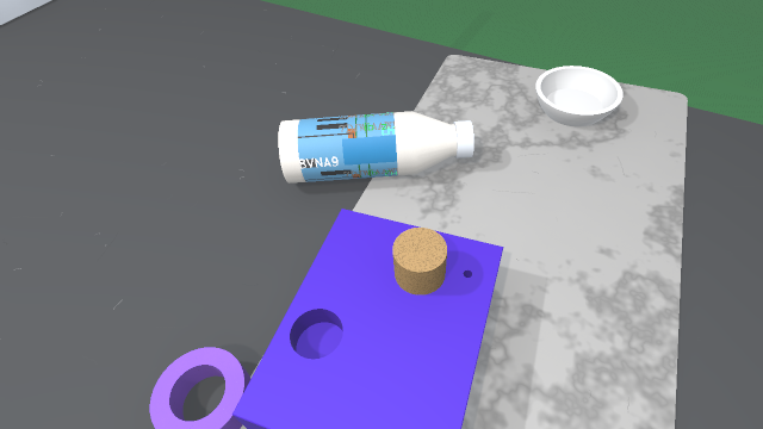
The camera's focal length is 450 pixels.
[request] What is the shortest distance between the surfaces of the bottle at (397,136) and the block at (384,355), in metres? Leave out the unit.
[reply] 0.05
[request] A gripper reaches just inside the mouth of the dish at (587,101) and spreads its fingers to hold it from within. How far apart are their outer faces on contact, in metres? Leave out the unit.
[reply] 0.07
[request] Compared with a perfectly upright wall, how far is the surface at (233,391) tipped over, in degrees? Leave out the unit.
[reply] 90
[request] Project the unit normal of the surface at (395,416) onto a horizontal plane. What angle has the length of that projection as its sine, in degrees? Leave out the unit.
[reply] 0
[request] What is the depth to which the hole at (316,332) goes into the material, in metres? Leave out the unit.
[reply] 0.02
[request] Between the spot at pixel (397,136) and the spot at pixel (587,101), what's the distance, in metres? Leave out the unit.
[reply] 0.20
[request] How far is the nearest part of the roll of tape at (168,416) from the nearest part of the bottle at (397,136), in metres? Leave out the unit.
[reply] 0.14
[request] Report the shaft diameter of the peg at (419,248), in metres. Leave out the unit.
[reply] 0.03
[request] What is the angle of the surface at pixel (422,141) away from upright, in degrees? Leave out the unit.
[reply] 40
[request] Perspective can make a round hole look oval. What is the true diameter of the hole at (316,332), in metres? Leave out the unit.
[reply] 0.03
